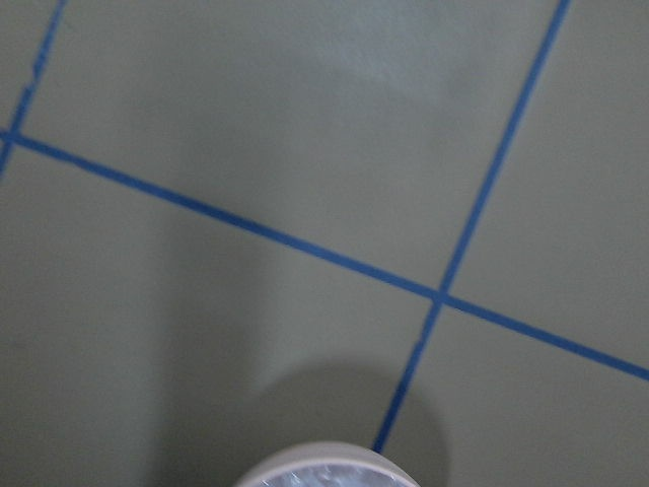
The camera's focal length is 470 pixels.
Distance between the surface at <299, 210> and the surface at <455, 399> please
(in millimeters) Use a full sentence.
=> The surface at <299, 210> and the surface at <455, 399> sit about 225 mm from each other.
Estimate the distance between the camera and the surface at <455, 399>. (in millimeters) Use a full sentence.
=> Looking through the camera, the surface at <455, 399> is about 433 mm away.
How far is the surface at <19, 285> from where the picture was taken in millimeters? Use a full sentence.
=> In camera coordinates, the surface at <19, 285> has a depth of 404 mm.
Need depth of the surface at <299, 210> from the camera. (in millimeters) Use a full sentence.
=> In this image, the depth of the surface at <299, 210> is roughly 415 mm.
